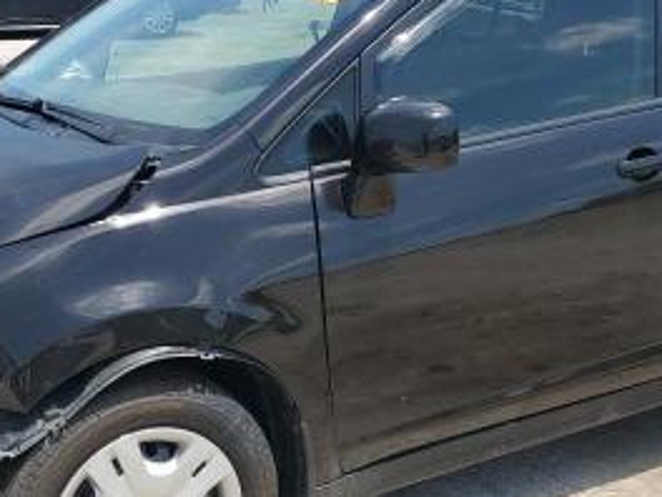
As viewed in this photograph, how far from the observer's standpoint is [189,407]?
131 inches

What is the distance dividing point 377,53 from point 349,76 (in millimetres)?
104

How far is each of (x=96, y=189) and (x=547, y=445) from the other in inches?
82.6

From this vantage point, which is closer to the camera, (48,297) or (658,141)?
(48,297)

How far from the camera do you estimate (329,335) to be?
11.6 ft

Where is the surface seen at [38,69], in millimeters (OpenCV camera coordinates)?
(-920, -563, 4436)

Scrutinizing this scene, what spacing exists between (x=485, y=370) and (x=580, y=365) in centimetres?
38

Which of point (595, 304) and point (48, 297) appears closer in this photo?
point (48, 297)

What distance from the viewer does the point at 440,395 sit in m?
3.79

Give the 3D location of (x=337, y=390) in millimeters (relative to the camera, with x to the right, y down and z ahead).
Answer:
(16, 364, 3595)

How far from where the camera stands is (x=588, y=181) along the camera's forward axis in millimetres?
3973

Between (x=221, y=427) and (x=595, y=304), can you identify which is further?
(x=595, y=304)

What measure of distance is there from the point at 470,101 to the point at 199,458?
4.02 feet

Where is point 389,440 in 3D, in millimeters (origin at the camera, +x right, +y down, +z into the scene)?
(158, 513, 3742)

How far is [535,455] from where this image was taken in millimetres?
4683

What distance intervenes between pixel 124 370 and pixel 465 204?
3.49 feet

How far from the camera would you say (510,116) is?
3903 millimetres

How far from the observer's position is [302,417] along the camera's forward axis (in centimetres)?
355

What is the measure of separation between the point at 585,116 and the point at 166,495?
5.33ft

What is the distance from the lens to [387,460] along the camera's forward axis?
3760 mm

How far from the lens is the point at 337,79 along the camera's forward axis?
360cm
